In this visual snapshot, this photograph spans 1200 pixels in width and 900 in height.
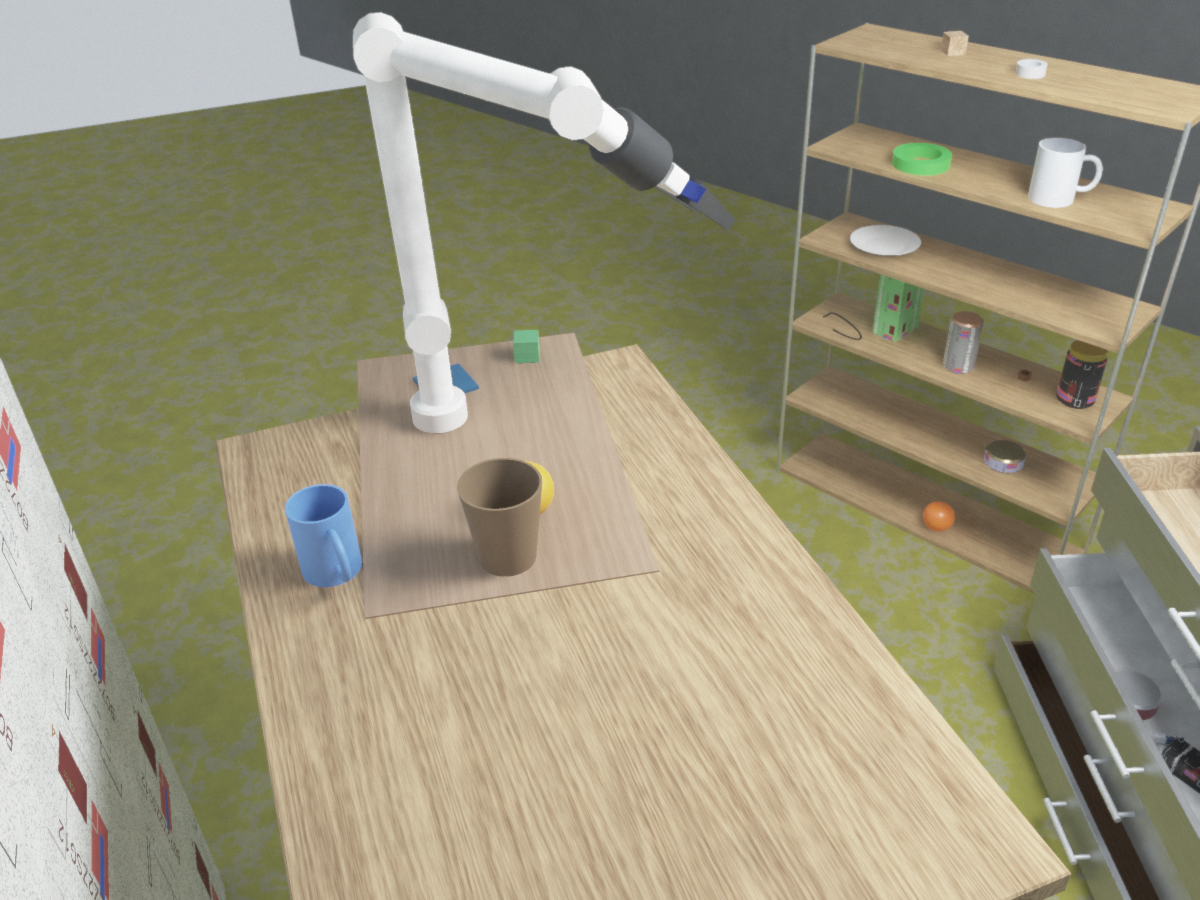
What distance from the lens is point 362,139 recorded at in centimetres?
481.1

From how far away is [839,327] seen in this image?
8.177 ft

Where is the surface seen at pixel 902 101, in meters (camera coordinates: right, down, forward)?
(0.999, -1.151, 3.551)

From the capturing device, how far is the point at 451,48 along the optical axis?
3.579 feet

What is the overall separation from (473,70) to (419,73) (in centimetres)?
6.1

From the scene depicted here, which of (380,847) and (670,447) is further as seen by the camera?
(670,447)

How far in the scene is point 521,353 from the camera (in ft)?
4.912

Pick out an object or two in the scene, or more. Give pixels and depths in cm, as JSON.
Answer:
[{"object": "block", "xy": [526, 346], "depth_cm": 149.1}, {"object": "mug", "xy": [324, 539], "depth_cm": 111.8}]

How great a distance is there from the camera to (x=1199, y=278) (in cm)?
315.8

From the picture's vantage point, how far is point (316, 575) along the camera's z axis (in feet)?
3.764

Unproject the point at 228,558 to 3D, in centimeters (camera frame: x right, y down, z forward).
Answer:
(-88.7, 25.9, 256.7)

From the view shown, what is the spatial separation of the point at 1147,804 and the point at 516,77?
4.672 feet

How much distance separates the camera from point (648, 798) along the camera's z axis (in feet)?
3.051

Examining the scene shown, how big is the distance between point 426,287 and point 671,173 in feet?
1.041

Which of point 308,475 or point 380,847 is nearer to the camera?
point 380,847

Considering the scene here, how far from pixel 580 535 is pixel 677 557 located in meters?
0.113

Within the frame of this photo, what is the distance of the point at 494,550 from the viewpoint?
112.9cm

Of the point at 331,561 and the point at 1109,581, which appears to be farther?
the point at 1109,581
